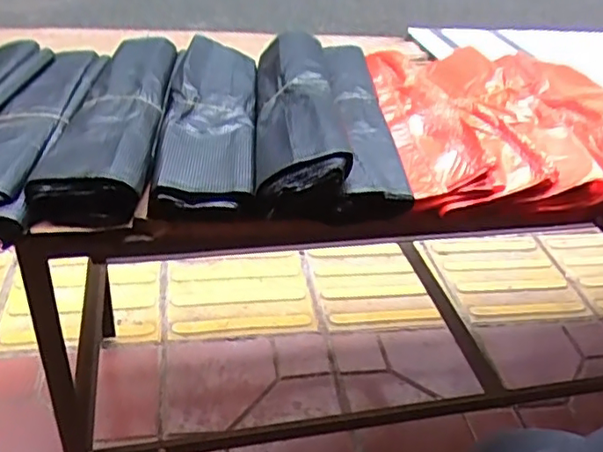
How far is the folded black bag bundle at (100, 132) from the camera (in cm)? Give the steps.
Edge pixels: (155, 38), (67, 225)
Real size: about 20.6 cm
Size in the image = sqrt((155 - 67)^2 + (225 - 38)^2) = 207 px
Focal length: about 590 px
Depth = focal length * real size / size in the image = 590 * 20.6 / 207 = 58.7 cm
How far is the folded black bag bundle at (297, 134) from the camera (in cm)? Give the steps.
Edge pixels: (296, 31), (302, 213)
Real size: about 18.3 cm
Size in the image = sqrt((302 - 296)^2 + (213 - 31)^2) = 182 px
Depth = focal length * real size / size in the image = 590 * 18.3 / 182 = 59.3 cm
